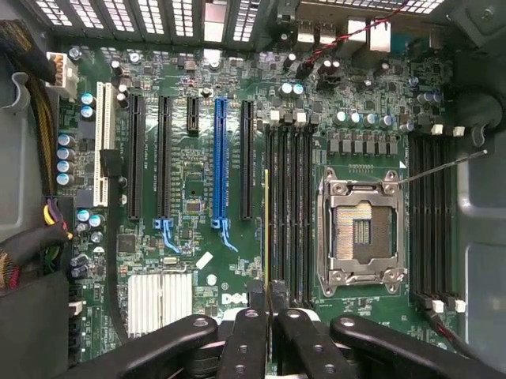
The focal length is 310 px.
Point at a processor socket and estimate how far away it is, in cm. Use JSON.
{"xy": [359, 213], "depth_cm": 25.3}
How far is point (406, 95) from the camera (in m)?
0.267
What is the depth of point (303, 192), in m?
0.248
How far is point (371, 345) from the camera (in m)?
0.091
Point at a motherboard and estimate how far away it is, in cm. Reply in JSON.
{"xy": [266, 163], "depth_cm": 24.3}
